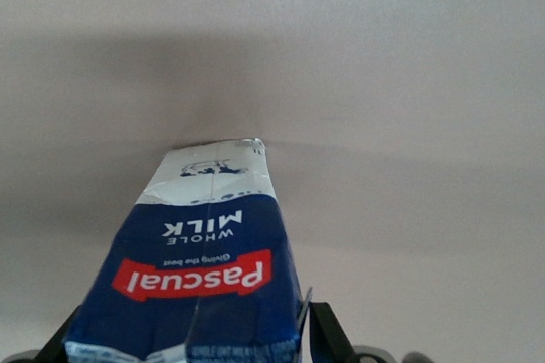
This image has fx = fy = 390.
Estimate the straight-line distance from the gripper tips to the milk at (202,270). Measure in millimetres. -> 37 millimetres.
